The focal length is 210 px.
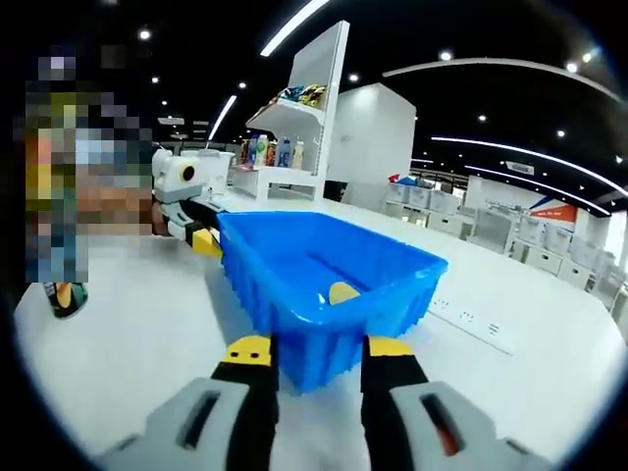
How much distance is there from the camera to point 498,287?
29.4 centimetres

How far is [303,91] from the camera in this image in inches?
38.50

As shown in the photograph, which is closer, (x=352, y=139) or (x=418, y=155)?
(x=352, y=139)

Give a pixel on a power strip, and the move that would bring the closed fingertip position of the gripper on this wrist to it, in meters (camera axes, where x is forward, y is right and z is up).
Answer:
[476,321], offset (0.069, 0.181, -0.052)

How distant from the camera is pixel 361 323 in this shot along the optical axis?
9.9cm

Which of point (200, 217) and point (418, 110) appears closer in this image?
point (200, 217)

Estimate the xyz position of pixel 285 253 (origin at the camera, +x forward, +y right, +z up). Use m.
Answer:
(0.306, -0.060, -0.024)

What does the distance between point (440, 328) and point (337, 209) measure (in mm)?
790

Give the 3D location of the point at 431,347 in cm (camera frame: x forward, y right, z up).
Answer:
(15.9, 10.1, -10.6)

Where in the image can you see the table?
(128, 353)

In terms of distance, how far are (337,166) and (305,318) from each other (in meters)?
3.199

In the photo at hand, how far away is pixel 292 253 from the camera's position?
0.314 meters

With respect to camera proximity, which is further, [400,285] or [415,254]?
[415,254]

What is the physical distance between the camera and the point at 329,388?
116 mm

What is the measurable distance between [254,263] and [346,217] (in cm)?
65.9

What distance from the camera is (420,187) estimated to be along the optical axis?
226.2 centimetres

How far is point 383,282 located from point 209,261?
24.3cm

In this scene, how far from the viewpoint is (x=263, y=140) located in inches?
39.23

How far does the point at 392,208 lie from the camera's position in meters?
2.552
